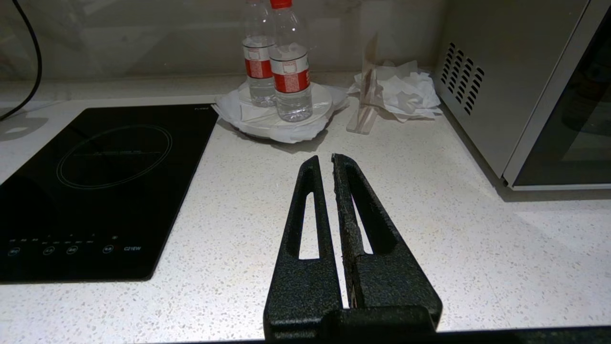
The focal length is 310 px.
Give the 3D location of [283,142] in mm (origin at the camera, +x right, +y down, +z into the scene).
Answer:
(-38, -52, 530)

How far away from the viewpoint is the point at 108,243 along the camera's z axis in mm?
402

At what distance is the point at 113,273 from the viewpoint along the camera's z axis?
0.369 meters

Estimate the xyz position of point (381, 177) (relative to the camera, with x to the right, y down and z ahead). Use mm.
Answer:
(119, 8, 489)

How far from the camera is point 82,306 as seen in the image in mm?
343

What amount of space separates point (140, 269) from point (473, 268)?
0.401 m

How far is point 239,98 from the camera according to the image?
59.6cm

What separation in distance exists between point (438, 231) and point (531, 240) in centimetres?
11.4

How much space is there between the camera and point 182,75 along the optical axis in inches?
28.37

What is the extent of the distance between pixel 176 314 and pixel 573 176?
0.530 m

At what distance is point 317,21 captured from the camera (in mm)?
648

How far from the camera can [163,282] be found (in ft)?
1.192

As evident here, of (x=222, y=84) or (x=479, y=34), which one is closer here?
(x=479, y=34)

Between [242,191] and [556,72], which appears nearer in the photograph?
[556,72]

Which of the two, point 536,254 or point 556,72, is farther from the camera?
point 536,254

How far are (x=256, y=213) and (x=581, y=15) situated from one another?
0.433 meters

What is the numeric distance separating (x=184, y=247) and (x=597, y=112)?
0.524 m

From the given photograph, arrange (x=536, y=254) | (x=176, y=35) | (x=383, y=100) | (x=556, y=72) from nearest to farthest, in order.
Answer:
(x=556, y=72) < (x=536, y=254) < (x=383, y=100) < (x=176, y=35)

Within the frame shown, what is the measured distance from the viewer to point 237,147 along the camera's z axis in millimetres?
565

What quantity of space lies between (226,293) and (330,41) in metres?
0.555

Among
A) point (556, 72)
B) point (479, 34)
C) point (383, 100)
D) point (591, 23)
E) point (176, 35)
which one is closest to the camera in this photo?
point (591, 23)

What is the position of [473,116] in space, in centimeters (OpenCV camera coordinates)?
(27.9, -9.4, 50.8)

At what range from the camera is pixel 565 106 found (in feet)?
1.140
